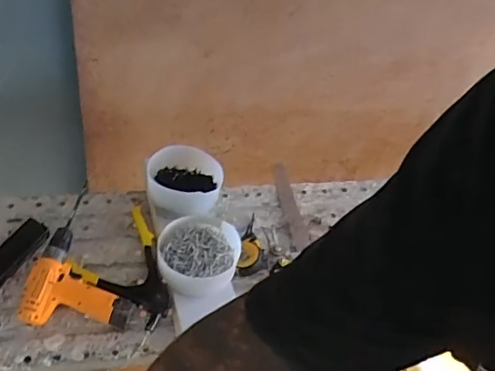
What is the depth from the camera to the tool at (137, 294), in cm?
101.2
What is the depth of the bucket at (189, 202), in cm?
109.0
